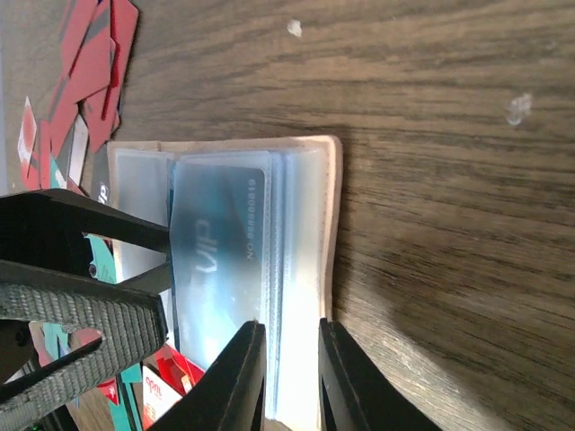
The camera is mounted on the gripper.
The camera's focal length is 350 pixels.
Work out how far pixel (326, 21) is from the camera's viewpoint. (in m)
Around 0.110 metres.
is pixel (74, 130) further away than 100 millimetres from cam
yes
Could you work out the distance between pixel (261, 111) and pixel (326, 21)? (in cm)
I'd say 3.9 centimetres.
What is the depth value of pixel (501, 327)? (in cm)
Approximately 8.2 centimetres.
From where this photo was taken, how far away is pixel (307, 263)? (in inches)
It's about 4.3 inches away.
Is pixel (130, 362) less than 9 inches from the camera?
yes
